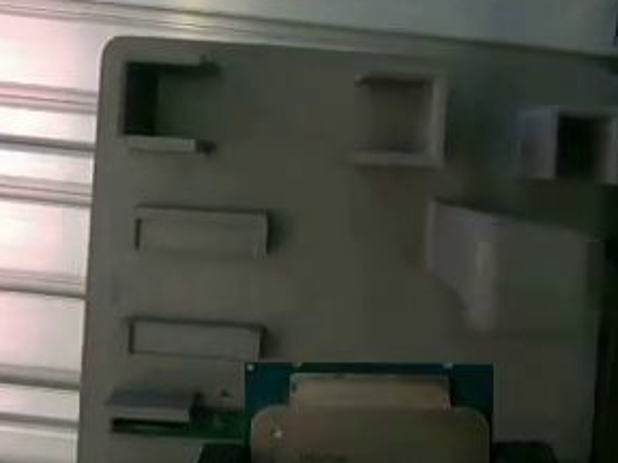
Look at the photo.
[request] Which one is deeper in the image, the surface at x=421, y=290 or the surface at x=265, y=406?
[reply] The surface at x=421, y=290.
[request] distance from camera to the surface at x=211, y=88?
[reply] 35.1 cm.
[request] What's the z-distance of the surface at x=601, y=144 from the camera?
[reply] 32.4 cm.
[request] Depth to the surface at x=368, y=226, please.
[reply] 35.7 cm.
